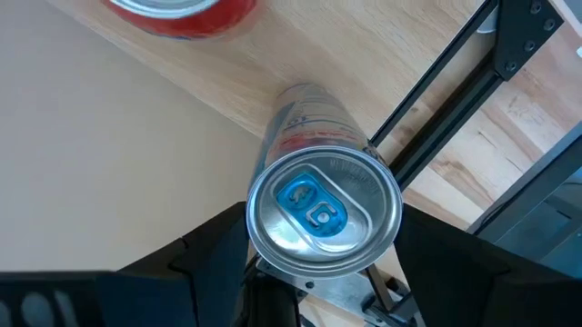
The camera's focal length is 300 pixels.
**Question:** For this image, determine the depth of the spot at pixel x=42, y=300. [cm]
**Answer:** I'd say 3.4 cm.

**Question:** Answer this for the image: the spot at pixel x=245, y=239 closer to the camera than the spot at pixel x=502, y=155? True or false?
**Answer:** true

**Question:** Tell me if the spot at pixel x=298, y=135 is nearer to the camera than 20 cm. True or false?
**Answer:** true

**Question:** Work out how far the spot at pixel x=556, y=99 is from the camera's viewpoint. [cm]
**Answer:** Roughly 29.5 cm.

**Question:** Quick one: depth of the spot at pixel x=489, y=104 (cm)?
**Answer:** It's about 28.7 cm away.

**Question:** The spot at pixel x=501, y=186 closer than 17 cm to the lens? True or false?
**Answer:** false

